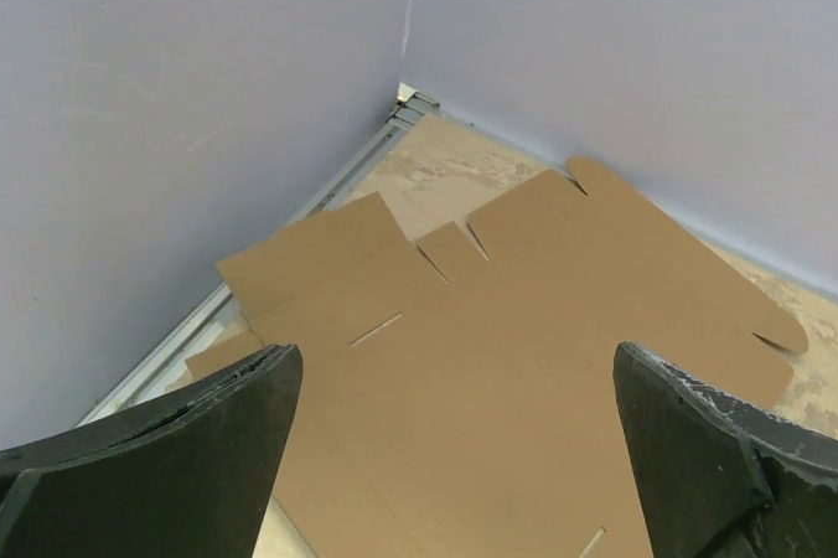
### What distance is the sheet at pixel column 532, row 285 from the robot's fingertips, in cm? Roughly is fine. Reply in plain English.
The distance from the fingertips to the sheet at pixel column 532, row 285 is 43 cm.

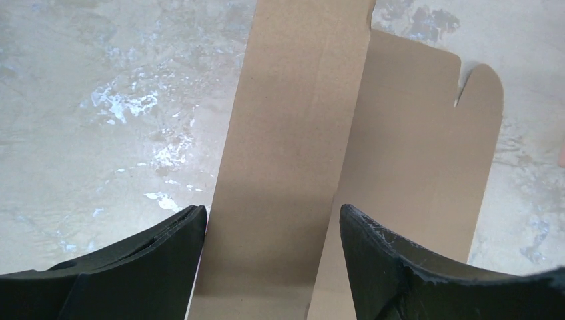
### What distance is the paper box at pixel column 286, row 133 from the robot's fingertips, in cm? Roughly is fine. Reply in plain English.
The distance from the fingertips to the paper box at pixel column 286, row 133 is 4 cm.

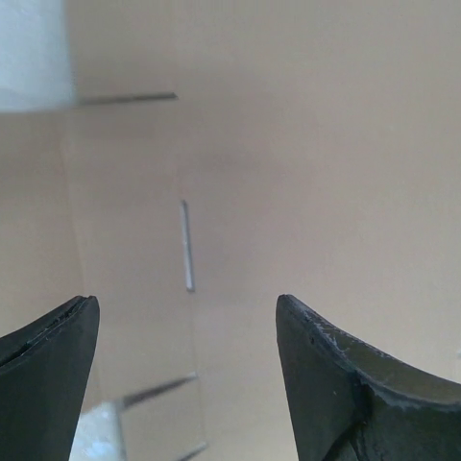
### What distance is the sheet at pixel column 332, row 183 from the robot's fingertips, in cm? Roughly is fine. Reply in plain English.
The distance from the fingertips to the sheet at pixel column 332, row 183 is 19 cm.

